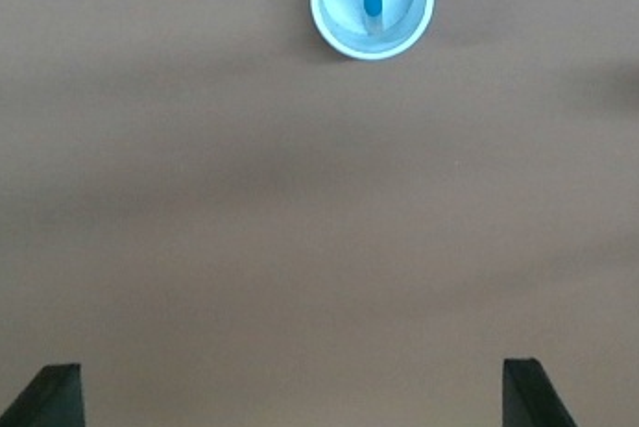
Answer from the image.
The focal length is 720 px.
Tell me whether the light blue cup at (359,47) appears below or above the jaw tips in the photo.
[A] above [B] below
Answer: A
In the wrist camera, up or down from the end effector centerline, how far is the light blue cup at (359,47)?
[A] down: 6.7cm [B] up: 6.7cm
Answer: B
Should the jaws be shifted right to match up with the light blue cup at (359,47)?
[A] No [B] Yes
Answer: B
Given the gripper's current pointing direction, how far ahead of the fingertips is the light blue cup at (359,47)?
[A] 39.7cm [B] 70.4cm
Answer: A
